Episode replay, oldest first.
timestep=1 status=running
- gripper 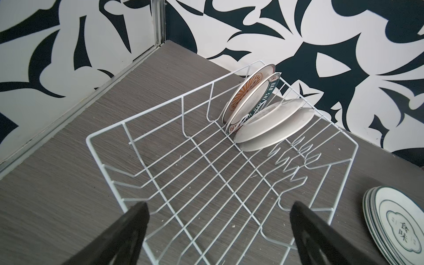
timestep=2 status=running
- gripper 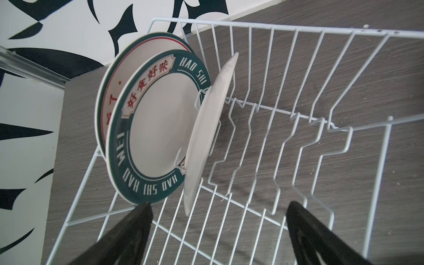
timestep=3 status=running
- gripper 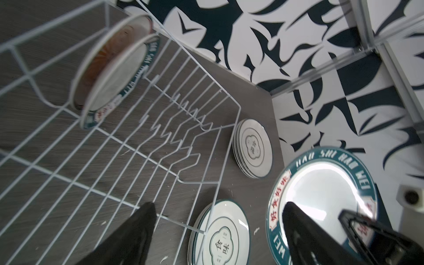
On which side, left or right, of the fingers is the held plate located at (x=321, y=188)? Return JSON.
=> {"estimate": "right"}
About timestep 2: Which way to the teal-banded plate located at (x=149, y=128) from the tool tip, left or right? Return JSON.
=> {"estimate": "left"}
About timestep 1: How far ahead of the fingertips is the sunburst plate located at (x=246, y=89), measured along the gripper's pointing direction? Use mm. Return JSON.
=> {"estimate_mm": 255}
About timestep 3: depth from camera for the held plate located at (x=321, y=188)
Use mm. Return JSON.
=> {"estimate_mm": 221}
